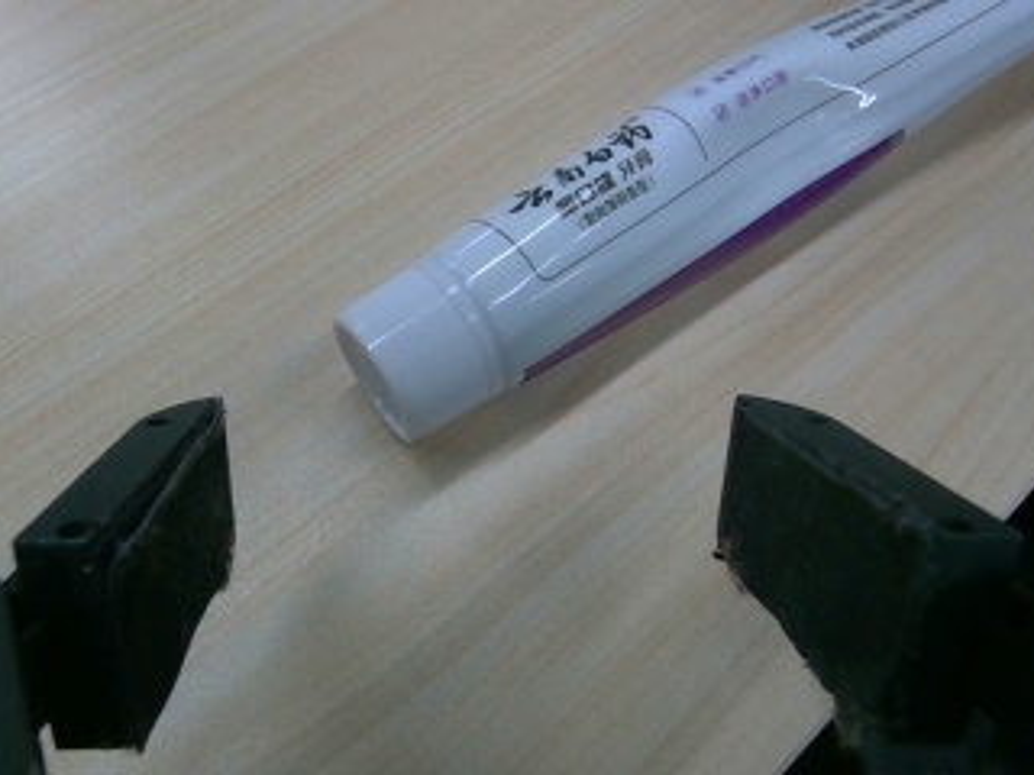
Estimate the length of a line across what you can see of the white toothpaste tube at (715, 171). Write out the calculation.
Real span: about 3.5 cm
Edges: (665, 94), (760, 240)
Span in the image = sqrt((760 - 665)^2 + (240 - 94)^2) = 174 px
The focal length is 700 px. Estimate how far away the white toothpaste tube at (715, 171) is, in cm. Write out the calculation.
Depth = focal length * real span / span in the image = 700 * 3.5 / 174 = 14.1 cm
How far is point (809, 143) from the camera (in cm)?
13.9
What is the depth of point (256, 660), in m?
0.120
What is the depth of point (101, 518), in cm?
6.7
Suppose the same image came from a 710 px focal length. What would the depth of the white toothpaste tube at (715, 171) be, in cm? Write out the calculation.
Depth = focal length * real span / span in the image = 710 * 3.5 / 174 = 14.3 cm
